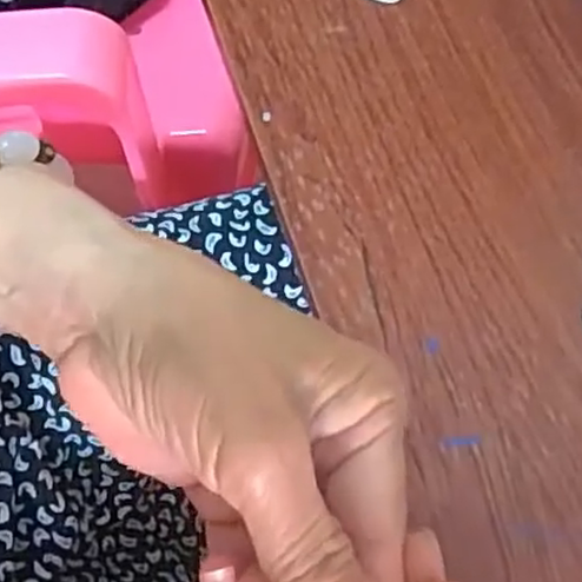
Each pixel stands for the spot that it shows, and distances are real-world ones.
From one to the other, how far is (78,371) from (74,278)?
0.026 meters

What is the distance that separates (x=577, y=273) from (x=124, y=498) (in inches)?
12.09

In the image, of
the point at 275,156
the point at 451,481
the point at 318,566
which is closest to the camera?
the point at 318,566

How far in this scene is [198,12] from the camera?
0.678 meters

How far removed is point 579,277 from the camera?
0.359m

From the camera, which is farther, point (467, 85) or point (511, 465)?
point (467, 85)

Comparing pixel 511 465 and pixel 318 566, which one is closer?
pixel 318 566

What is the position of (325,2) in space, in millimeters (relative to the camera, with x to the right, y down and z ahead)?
(17, -144, 393)

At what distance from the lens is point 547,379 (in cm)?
34.6

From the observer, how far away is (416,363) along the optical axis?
34.2 centimetres

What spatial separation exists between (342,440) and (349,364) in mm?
20

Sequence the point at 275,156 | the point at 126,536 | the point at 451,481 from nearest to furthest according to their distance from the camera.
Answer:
the point at 451,481
the point at 275,156
the point at 126,536

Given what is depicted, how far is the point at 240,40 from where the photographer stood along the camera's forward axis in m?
0.381

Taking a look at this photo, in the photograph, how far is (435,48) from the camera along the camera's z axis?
15.37 inches

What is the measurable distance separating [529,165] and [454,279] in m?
0.069

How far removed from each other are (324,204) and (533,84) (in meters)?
0.120

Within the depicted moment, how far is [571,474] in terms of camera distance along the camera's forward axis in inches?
13.14

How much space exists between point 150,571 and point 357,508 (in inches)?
14.04

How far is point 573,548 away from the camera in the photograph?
0.325 meters

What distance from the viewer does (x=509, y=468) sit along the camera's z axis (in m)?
0.331

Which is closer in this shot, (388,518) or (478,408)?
(388,518)

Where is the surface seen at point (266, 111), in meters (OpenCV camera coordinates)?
(-0.012, -0.084, 0.368)

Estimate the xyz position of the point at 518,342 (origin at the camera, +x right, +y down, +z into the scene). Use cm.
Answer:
(9.5, 2.1, 35.0)
